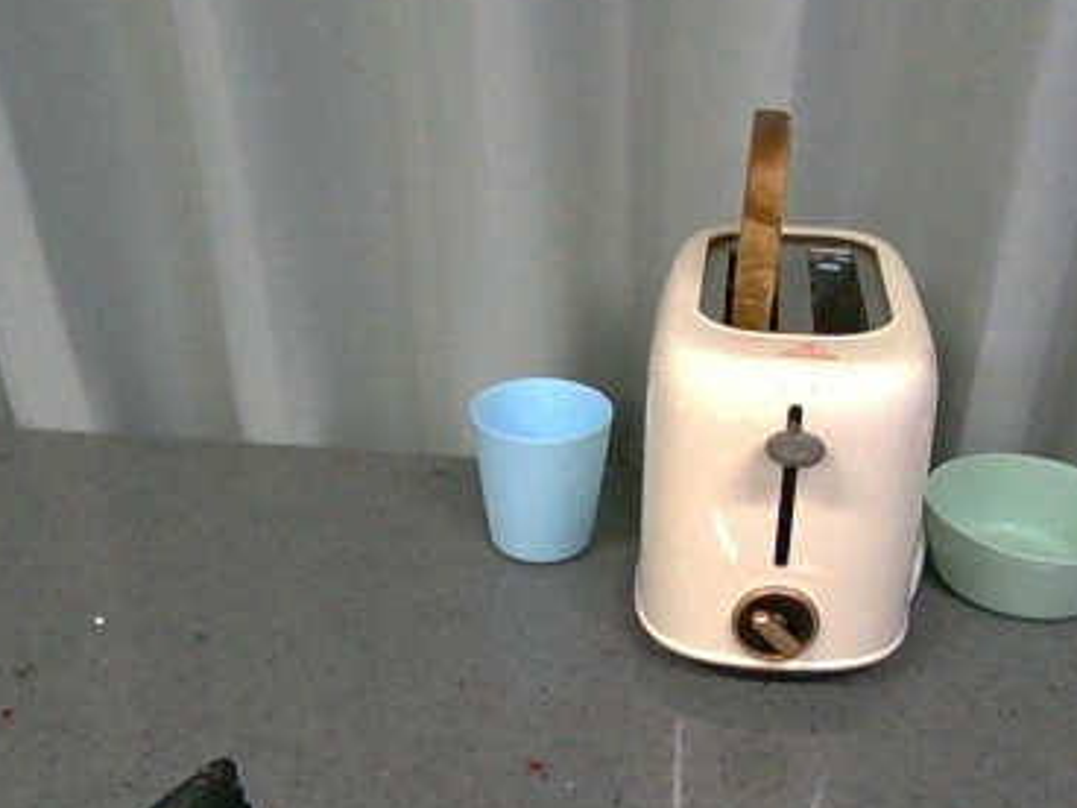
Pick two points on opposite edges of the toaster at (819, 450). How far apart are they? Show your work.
Physical size ≈ 12.8 cm
Edges: (644, 438), (930, 459)
Apparent size = √((930 − 644)² + (459 − 438)²) = 287 px
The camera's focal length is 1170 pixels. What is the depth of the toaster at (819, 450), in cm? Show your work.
Depth = focal length × physical size ÷ apparent size = 1170 × 12.8 ÷ 287 = 52.2 cm
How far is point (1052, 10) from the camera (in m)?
0.580
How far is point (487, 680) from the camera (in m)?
0.570
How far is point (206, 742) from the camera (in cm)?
52.6
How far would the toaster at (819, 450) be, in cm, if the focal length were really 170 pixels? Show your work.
Depth = focal length × physical size ÷ apparent size = 170 × 12.8 ÷ 287 = 7.6 cm
